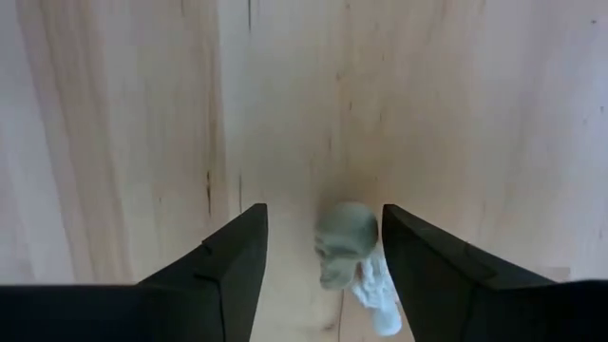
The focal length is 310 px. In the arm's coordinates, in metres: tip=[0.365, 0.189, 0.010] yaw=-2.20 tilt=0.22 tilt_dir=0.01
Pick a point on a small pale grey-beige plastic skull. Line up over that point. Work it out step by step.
Small pale grey-beige plastic skull: at (344, 249)
Spot straight below the gripper: (331, 221)
Offset right in the picture ≈ 0.004 m
Offset up in the picture ≈ -0.009 m
Picture right, in the arm's axes = (cos(yaw), sin(yaw)) = (cos(-2.20), sin(-2.20)) = (-0.589, -0.808)
Picture up, in the arm's axes = (-sin(yaw), cos(yaw)) = (0.808, -0.589)
Move = offset right × picture right + offset up × picture up = 0.004 × (-0.589, -0.808) + (-0.009) × (0.808, -0.589) = (-0.010, 0.002) m
New position = tip + move = (0.365, 0.189) + (-0.010, 0.002) = (0.355, 0.191) m
Length of the move = √((-0.010)² + 0.002²) = 0.010 m
Already lined up (within 0.02 m)? 0.010 < 0.02, so yes
